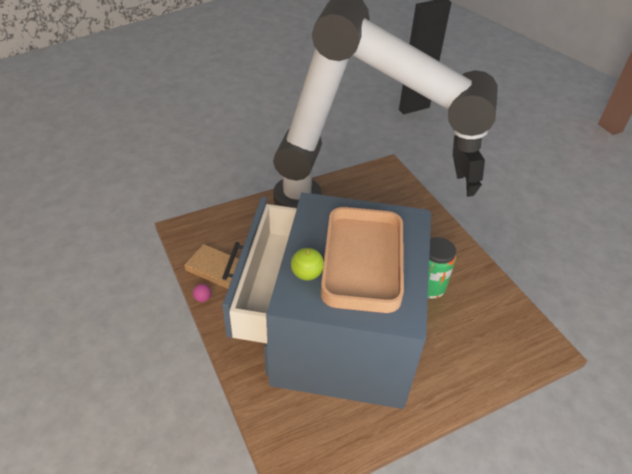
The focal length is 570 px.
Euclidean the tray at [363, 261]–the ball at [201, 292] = 0.4 m.
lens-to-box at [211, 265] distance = 1.4 m.
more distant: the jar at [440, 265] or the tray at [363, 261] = The jar.
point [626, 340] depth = 2.2 m.
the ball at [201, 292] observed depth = 1.3 m.
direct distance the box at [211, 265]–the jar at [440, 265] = 0.6 m.
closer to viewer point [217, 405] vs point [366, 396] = Point [366, 396].
